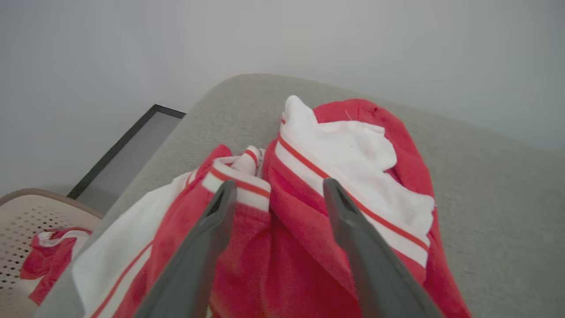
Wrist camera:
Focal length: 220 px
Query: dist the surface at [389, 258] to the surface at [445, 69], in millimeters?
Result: About 403 mm.
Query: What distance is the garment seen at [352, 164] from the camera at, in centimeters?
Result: That's 14.4 cm.
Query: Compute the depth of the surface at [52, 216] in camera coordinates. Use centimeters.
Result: Estimated at 39.4 cm.
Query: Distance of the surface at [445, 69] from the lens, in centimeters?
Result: Around 34.2 cm.
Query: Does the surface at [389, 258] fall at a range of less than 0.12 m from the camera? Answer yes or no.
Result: Yes
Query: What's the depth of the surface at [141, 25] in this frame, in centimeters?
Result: I'd estimate 48.3 cm.
